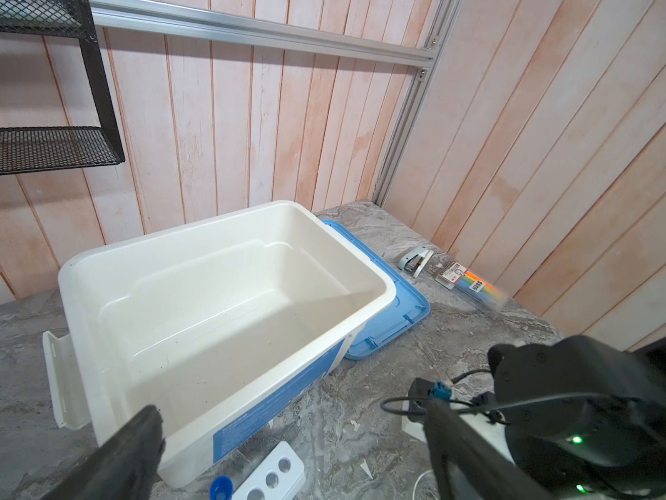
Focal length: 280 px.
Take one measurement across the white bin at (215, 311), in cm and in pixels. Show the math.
Real size ≈ 30.3 cm
Opposite edges: (82, 382), (391, 301)
Apparent size = √((391 - 82)² + (382 - 301)²) = 319 px
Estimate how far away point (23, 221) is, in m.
0.41
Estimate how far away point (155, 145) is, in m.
0.46
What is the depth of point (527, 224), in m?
0.66
